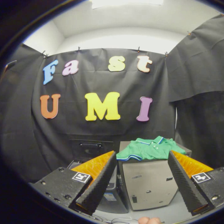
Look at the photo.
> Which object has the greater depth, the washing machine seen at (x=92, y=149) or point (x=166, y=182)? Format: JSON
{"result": "washing machine seen at (x=92, y=149)"}
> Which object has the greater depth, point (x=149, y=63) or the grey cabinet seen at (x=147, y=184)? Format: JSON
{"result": "point (x=149, y=63)"}
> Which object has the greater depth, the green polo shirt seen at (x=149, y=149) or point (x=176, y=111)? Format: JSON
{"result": "point (x=176, y=111)"}
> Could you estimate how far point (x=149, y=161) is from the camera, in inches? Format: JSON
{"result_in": 13}
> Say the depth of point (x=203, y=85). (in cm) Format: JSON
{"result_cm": 38}
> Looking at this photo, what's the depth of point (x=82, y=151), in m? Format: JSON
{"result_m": 0.72}
